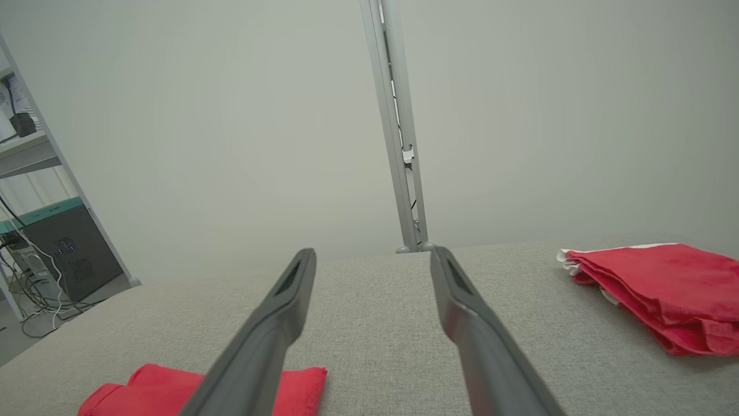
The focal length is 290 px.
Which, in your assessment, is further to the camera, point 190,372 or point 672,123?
point 672,123

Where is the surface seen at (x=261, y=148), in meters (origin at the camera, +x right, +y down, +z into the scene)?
(-0.277, -0.214, 0.736)

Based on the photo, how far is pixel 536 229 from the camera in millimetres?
707

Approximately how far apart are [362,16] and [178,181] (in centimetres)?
65.8

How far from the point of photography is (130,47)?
674 millimetres

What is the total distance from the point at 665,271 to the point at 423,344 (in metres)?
0.24

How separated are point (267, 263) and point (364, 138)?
484 mm

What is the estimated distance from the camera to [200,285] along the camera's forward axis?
0.53 metres

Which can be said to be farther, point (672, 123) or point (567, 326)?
point (672, 123)

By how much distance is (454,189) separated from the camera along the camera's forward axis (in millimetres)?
707

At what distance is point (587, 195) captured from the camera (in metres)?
0.65

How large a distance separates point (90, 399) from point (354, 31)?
27.96 inches

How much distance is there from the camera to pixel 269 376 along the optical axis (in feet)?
0.22

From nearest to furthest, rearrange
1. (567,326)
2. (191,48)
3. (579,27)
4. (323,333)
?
(567,326) < (323,333) < (579,27) < (191,48)

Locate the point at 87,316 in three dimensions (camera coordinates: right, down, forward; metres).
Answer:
(-0.527, 0.161, 0.515)

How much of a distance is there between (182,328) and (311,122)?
1.691ft

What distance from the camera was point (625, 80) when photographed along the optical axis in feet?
1.80

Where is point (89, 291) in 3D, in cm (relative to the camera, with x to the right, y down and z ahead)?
(-135.8, 29.7, 134.2)

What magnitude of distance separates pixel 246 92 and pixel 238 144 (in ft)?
0.42

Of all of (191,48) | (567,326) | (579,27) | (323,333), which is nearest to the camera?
(567,326)

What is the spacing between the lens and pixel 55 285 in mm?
1215

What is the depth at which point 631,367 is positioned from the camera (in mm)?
212

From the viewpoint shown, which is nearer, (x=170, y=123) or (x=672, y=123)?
(x=672, y=123)
